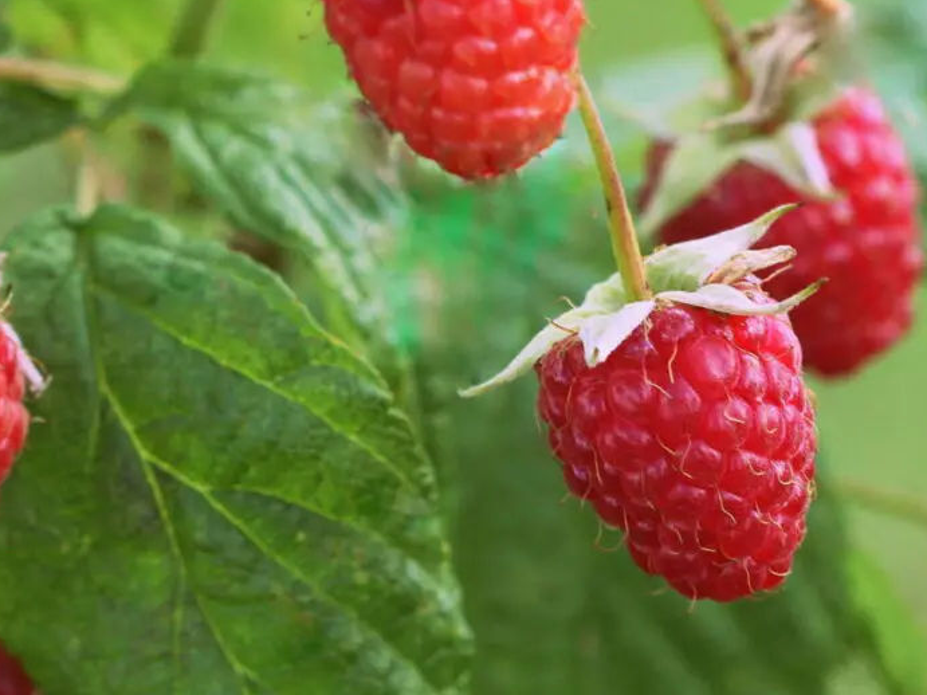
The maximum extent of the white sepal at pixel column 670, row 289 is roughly 0.025 m.
